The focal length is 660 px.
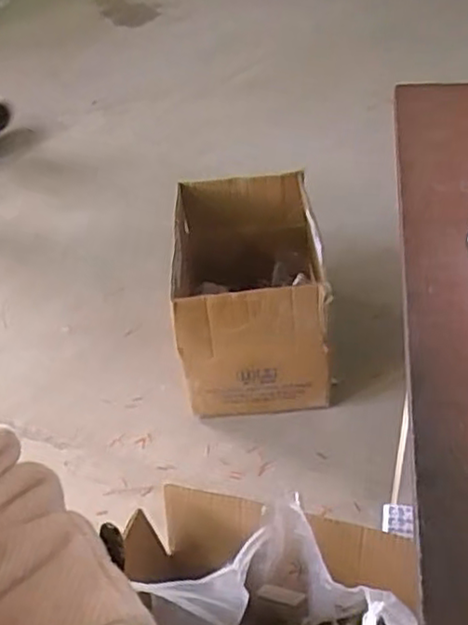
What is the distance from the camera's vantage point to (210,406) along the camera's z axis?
1.295 metres

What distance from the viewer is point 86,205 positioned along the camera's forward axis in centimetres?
193.2

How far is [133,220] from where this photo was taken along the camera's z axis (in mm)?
1765

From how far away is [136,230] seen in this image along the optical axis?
5.651 ft

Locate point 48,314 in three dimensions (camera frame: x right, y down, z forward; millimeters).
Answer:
(-455, 4, 1643)

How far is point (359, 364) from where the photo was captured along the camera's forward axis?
147.0 cm

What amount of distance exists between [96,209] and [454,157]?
1440mm

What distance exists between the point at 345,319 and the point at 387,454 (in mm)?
443

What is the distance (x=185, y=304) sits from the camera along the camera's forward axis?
1117 mm

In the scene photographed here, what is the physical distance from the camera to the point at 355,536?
2.650 feet

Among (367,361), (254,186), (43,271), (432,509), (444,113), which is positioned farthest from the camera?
(43,271)

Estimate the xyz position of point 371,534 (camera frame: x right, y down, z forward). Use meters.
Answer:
(0.168, 0.269, 0.809)

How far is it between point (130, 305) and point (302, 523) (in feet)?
2.953

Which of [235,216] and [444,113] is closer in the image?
[444,113]

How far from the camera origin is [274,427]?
1293mm

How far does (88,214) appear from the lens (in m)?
1.893

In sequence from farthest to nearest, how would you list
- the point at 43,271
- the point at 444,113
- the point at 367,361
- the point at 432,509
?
the point at 43,271
the point at 367,361
the point at 444,113
the point at 432,509

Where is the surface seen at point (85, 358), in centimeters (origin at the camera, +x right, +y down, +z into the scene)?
(-34.2, 10.4, 153.7)

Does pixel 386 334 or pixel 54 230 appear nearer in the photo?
pixel 386 334

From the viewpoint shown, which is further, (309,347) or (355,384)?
(355,384)

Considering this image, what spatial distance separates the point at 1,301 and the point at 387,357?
3.188 feet

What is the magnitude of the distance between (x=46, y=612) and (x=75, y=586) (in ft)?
0.062

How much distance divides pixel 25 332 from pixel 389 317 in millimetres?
872
